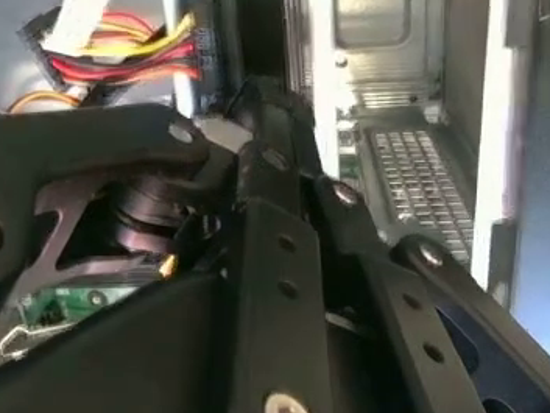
distance camera the spot at (298, 362)
Close to 0.073m.
What's the depth to the spot at (469, 130)?
0.265m from the camera.
Which is more close to camera, the spot at (298, 31) or the spot at (519, 329)?
The nearer one is the spot at (519, 329).
What is the distance between the camera and the spot at (475, 365)?
Somewhere near 0.108m.
Of the spot at (483, 114) and the spot at (97, 300), which is a longer way from the camera?
The spot at (97, 300) is farther.
what's the real distance the spot at (475, 365) to the spot at (483, 114)
Roughly 0.064m.
